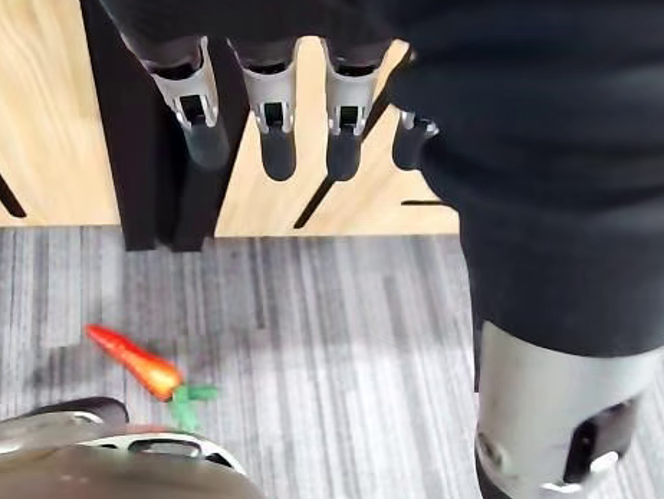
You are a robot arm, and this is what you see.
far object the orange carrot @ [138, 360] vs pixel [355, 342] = Pixel [355, 342]
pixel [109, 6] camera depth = 8.4 centimetres
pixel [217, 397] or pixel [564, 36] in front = Pixel [564, 36]
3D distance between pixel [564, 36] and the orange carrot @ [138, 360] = 63.5 centimetres
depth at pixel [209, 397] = 60.9 centimetres
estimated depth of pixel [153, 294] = 63.8 centimetres
